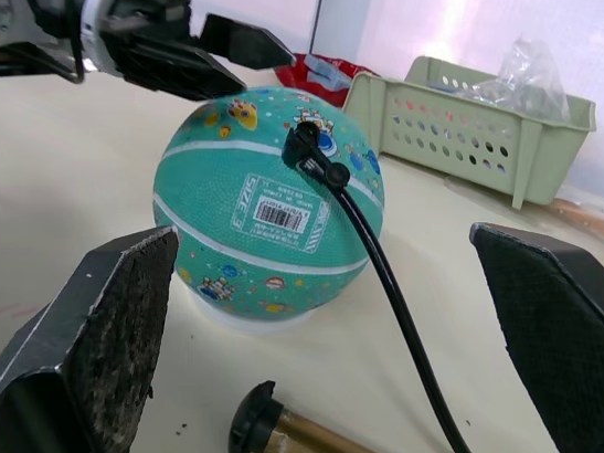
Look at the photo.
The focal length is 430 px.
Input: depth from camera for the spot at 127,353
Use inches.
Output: ~2.8 inches
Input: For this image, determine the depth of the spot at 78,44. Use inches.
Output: ~10.5 inches
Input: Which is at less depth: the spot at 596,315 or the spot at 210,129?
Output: the spot at 596,315
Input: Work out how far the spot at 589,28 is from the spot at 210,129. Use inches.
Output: ~28.4 inches
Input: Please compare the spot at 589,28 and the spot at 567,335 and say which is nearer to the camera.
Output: the spot at 567,335
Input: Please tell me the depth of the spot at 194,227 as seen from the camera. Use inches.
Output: ~10.8 inches
